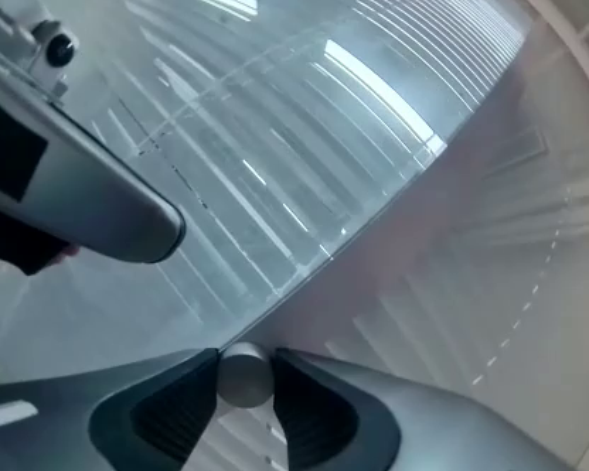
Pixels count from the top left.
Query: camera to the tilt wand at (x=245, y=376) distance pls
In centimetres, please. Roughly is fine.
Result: Around 10 centimetres.
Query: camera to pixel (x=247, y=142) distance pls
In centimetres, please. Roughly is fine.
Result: Around 17 centimetres.
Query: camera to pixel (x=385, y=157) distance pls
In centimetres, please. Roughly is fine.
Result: Around 17 centimetres.
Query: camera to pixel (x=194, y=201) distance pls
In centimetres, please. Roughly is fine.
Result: Around 16 centimetres.
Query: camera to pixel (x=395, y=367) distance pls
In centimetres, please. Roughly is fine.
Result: Around 15 centimetres.
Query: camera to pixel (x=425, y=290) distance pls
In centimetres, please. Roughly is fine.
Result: Around 16 centimetres.
